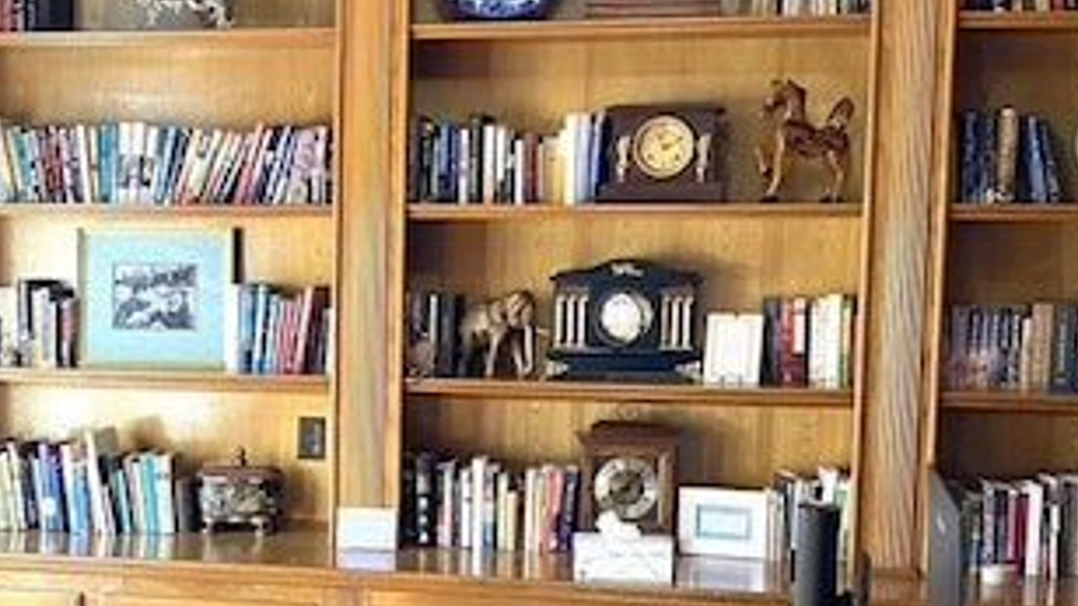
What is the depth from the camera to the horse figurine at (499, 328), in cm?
403.1
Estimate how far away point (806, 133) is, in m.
3.783
